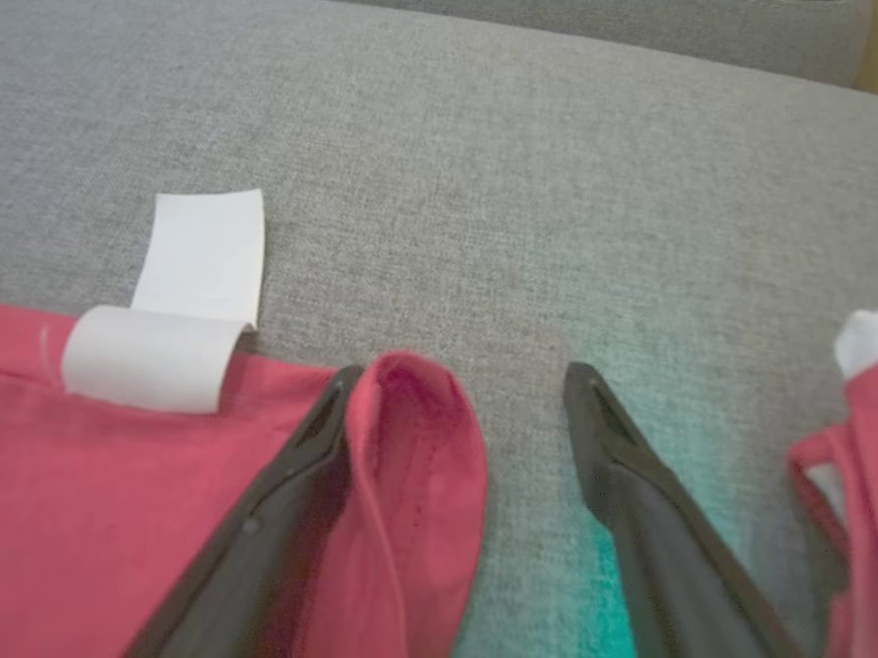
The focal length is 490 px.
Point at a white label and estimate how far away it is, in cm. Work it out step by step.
Position in the image: (190, 292)
Opposite edges: (149, 243), (264, 258)
Size in the image = sqrt((264 - 149)^2 + (258 - 243)^2) = 116 px
Actual size ≈ 2.7 cm
Depth = focal length * actual size / size in the image = 490 * 2.7 / 116 = 11.4 cm
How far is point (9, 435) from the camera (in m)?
0.084
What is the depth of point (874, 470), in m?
0.069
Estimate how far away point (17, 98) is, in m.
0.133
